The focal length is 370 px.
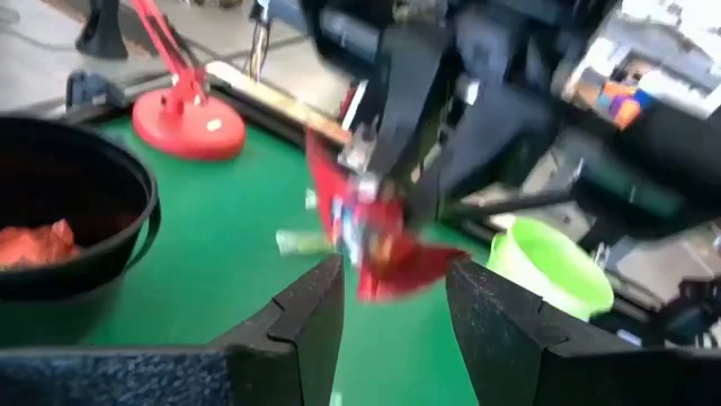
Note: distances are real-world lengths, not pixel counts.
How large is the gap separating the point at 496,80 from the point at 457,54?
0.019 metres

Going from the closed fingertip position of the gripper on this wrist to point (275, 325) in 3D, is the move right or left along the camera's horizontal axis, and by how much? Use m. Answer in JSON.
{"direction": "left", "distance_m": 0.026}

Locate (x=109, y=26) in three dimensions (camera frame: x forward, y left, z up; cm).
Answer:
(211.4, 148.7, 105.5)

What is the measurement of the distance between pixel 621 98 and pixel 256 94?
236.9 cm

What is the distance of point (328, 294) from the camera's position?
7.9cm

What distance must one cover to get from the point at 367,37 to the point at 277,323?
0.476 ft

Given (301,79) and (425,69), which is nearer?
(425,69)

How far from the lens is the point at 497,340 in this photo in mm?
75

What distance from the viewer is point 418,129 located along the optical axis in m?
0.142

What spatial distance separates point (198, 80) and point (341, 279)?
46.9 centimetres

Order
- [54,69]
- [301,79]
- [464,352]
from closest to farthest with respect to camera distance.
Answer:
[464,352], [54,69], [301,79]

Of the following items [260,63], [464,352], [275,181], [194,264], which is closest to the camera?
[464,352]

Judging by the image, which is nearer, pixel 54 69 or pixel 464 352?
pixel 464 352

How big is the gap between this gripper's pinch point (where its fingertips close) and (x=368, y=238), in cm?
1.8

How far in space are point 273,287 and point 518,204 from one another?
0.408m

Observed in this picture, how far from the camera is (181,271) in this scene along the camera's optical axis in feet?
1.148

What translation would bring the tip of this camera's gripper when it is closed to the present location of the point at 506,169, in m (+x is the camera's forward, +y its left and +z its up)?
(0.036, -0.047, 0.034)

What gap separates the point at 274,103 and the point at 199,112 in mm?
196

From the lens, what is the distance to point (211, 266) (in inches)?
14.51

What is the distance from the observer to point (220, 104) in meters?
0.558

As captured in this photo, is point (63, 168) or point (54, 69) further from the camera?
point (54, 69)

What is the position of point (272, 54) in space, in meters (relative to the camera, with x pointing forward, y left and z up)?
(3.240, 0.816, 1.354)

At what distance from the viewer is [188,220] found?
1.315 feet

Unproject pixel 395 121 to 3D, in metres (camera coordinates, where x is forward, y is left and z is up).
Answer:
(0.141, -0.013, 0.033)

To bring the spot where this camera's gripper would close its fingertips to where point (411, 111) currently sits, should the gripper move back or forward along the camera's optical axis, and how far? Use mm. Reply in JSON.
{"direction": "forward", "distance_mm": 30}

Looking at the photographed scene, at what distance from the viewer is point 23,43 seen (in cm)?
195.1

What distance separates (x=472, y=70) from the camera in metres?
0.145
